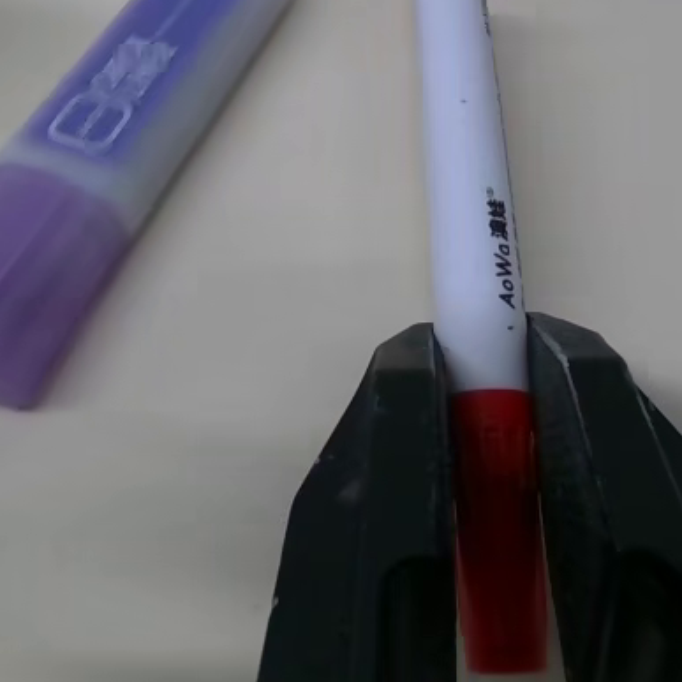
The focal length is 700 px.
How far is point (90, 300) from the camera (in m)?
0.120
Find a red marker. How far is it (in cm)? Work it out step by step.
Pixel: (476, 265)
Opposite edges: (434, 292), (520, 285)
Size in pixels = √((520 - 434)² + (292 - 285)²) = 86 px
Real size ≈ 1.2 cm
Distance = focal length × real size / size in pixels = 700 × 1.2 / 86 = 9.8 cm
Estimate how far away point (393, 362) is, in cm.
8.3
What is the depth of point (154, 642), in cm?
9.6
